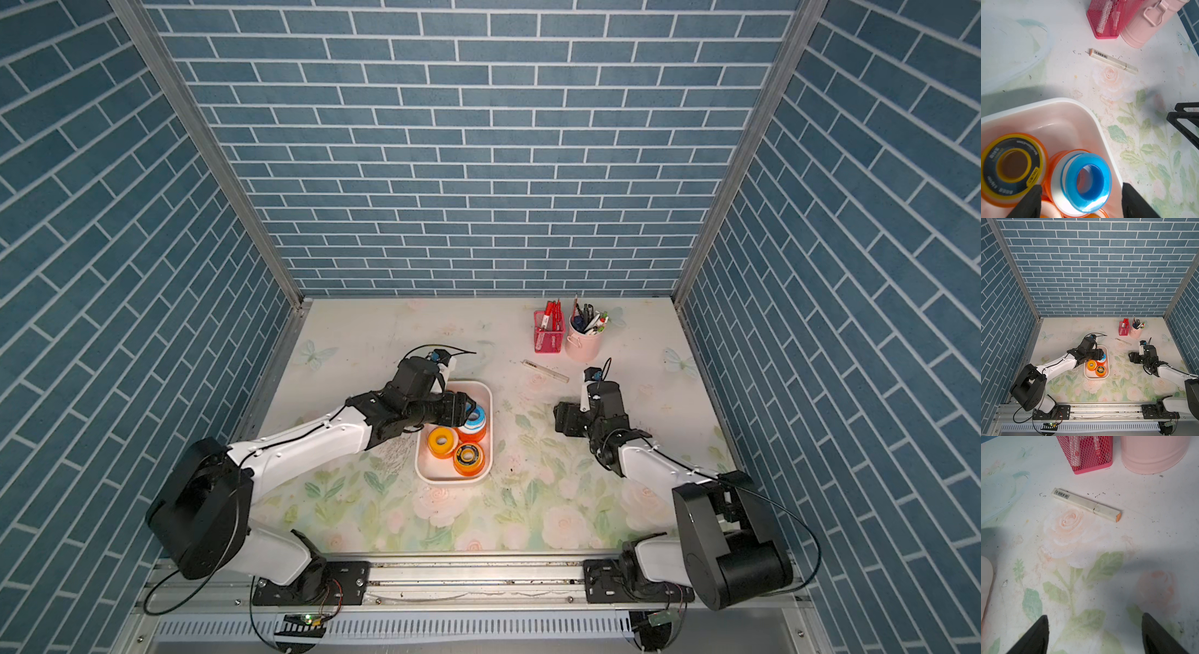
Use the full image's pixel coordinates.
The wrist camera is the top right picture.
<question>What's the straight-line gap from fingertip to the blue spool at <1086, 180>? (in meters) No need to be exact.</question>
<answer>about 0.06 m</answer>
